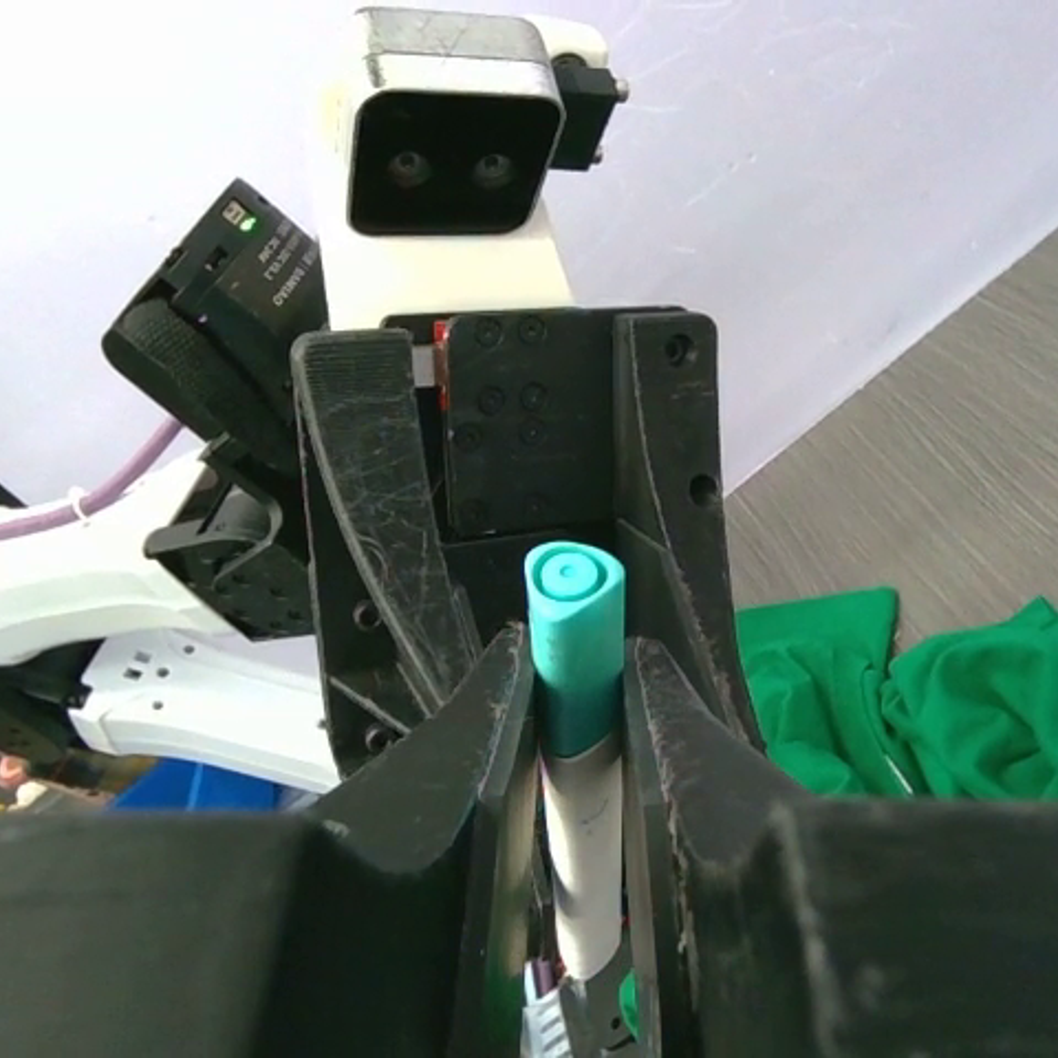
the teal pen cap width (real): 1.2 cm
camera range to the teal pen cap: 11.5 cm
